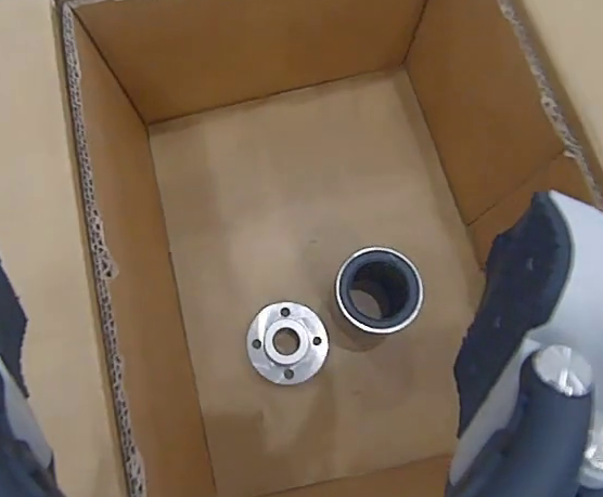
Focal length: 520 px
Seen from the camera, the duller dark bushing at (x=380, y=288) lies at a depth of 343 millimeters.
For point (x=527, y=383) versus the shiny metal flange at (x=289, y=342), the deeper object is the shiny metal flange at (x=289, y=342).
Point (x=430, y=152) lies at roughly 400 millimeters from the camera.
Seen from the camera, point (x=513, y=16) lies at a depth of 260 millimeters.
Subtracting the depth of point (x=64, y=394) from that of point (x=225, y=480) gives 142 millimeters.
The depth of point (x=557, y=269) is 86 millimeters.
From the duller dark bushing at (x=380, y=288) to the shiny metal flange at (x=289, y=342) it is 78 millimeters.
